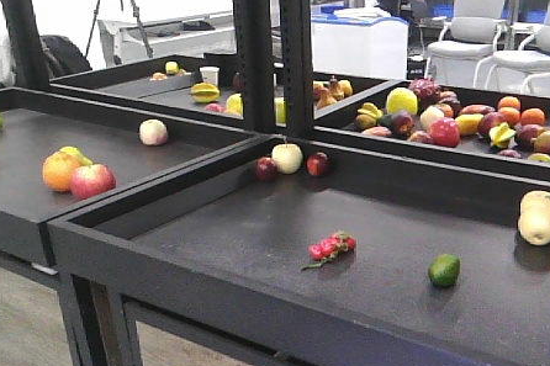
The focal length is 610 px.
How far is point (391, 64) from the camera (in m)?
3.698
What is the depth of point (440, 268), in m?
1.044
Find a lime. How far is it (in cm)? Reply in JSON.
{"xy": [444, 269], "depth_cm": 104.2}
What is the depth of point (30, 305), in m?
1.443
